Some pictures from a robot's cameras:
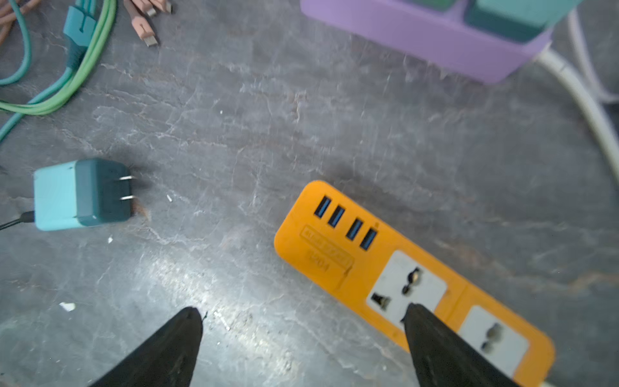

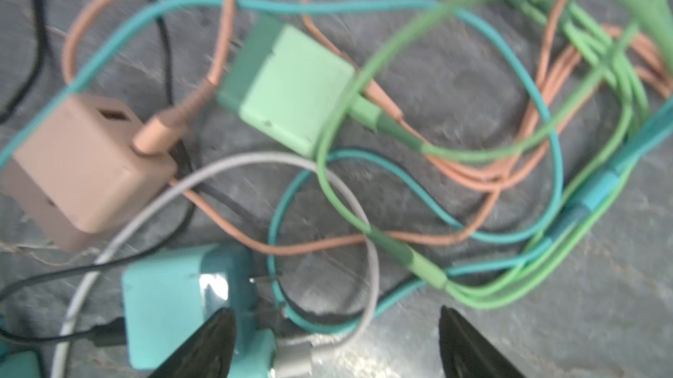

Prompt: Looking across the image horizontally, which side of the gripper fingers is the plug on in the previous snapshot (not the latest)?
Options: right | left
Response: left

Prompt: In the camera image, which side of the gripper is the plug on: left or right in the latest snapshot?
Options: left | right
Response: left

